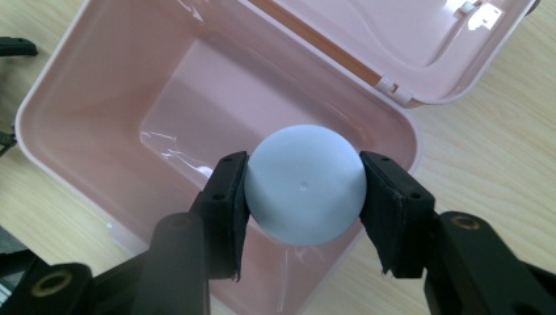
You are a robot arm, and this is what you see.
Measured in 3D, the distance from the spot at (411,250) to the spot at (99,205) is 18 centimetres.
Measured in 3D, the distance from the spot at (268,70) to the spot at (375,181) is 23 centimetres.
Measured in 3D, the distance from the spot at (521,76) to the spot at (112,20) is 35 centimetres.
